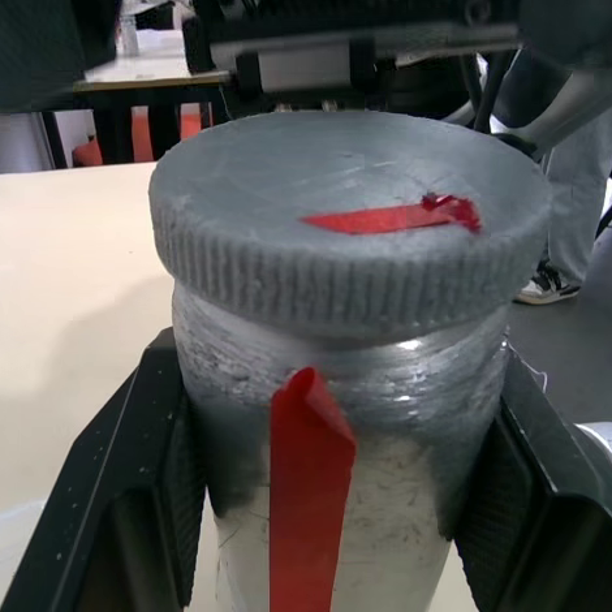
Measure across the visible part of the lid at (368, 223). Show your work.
Actual span ~ 4.5 cm
Endpoints: (154, 223), (546, 223)
Span in pixels = 546 - 154 = 392 px
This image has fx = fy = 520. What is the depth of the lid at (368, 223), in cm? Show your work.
Distance = focal length * actual span / span in pixels = 520 * 4.5 / 392 = 6.0 cm
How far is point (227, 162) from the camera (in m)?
0.066
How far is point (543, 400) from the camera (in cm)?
6.7
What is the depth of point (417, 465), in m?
0.062
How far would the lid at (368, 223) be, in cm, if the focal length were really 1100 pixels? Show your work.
Distance = focal length * actual span / span in pixels = 1100 * 4.5 / 392 = 12.6 cm
